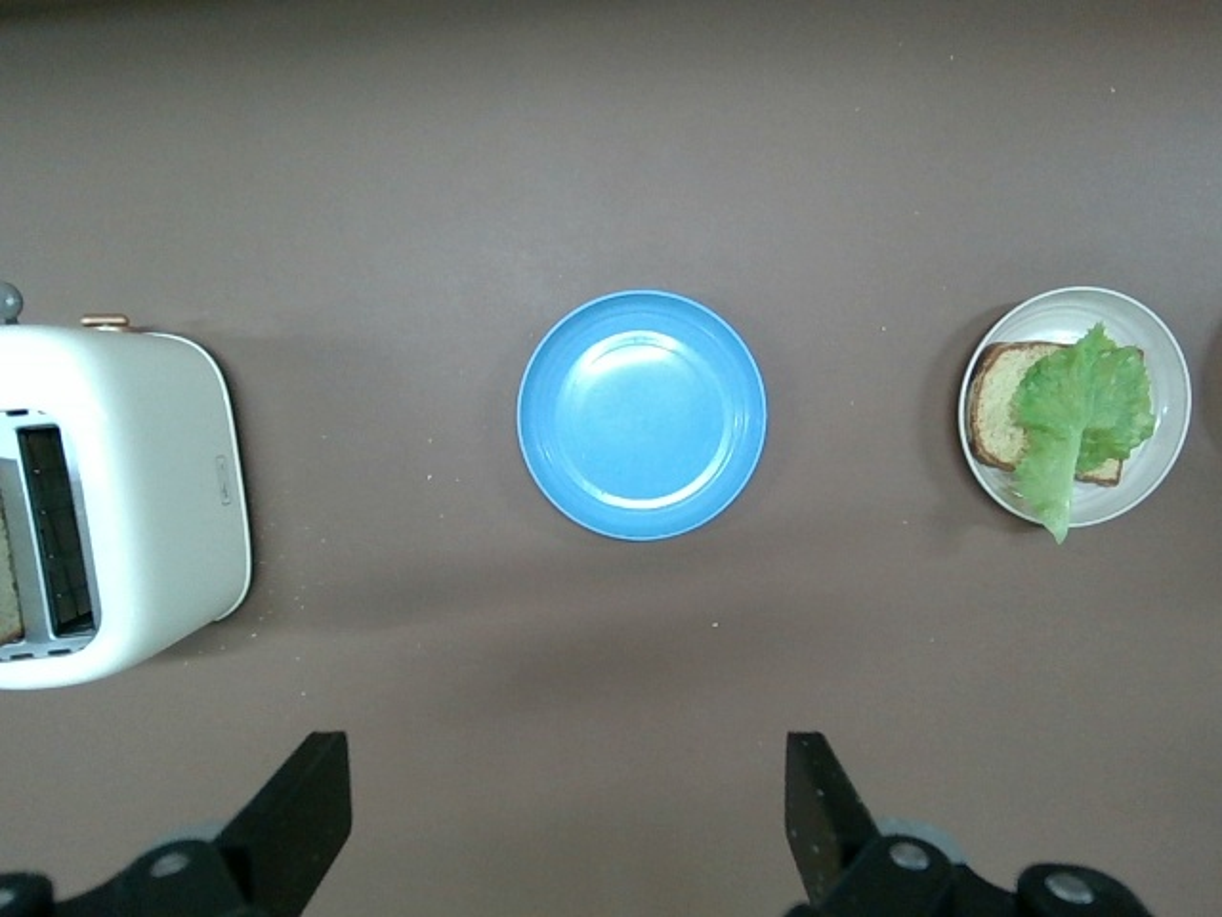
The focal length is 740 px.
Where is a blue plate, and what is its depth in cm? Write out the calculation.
Location: (642, 405)
Edges: (641, 291), (641, 539)
Size in pixels = 539 - 291 = 248 px
Real size: about 19.9 cm
Depth = focal length * real size / size in pixels = 740 * 19.9 / 248 = 59.4 cm
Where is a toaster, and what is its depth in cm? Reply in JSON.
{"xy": [125, 526], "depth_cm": 44.7}
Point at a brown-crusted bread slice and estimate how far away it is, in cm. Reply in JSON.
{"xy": [999, 440], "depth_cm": 60.7}
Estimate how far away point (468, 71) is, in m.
0.58
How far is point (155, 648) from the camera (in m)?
0.48
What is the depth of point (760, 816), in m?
0.66
